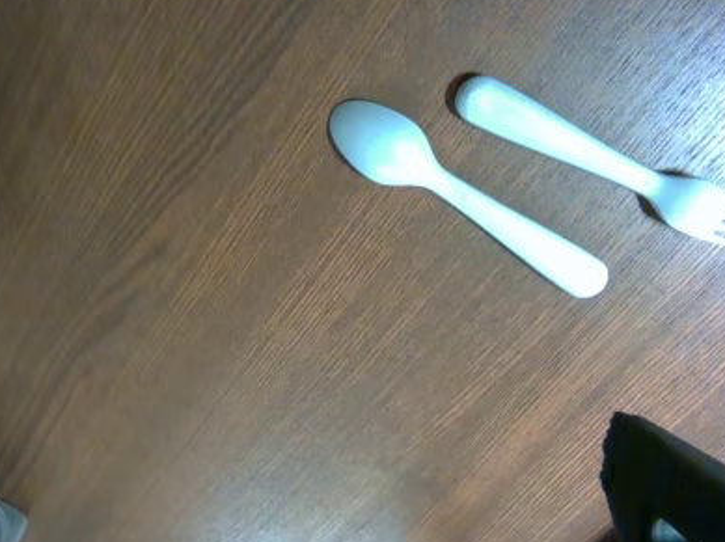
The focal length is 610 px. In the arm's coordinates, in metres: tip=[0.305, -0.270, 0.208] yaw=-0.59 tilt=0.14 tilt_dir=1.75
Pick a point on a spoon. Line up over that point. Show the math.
Spoon: at (381, 140)
Spot straight below the gripper: (327, 161)
Error right in the image ≈ 0.025 m
Error up in the image ≈ 0.013 m
Image right, in the arm's axes = (cos(yaw), sin(yaw)) = (cos(-0.59), sin(-0.59)) = (0.831, -0.556)
Image up, in the arm's axes = (-sin(yaw), cos(yaw)) = (0.556, 0.831)
Move = error right · image right + error up · image up = 0.025 · (0.831, -0.556) + 0.013 · (0.556, 0.831) = (0.028, -0.003) m
Target = tip + move = (0.305, -0.270) + (0.028, -0.003) = (0.333, -0.273) m
Distance to move = √(0.028² + (-0.003)²) = 0.028 m
Lined up already (within 0.02 m)? 0.028 ≥ 0.02, so no
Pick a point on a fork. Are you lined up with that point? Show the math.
Fork: at (703, 211)
Spot straight below the gripper: (327, 161)
Error right in the image ≈ 0.174 m
Error up in the image ≈ -0.016 m
Image right, in the arm's axes = (cos(yaw), sin(yaw)) = (cos(-0.59), sin(-0.59)) = (0.831, -0.556)
Image up, in the arm's axes = (-sin(yaw), cos(yaw)) = (0.556, 0.831)
Move = error right · image right + error up · image up = 0.174 · (0.831, -0.556) + (-0.016) · (0.556, 0.831) = (0.136, -0.110) m
Target = tip + move = (0.305, -0.270) + (0.136, -0.110) = (0.441, -0.380) m
Distance to move = √(0.136² + (-0.110)²) = 0.175 m
Lined up (within 0.02 m)? 0.175 ≥ 0.02, so no
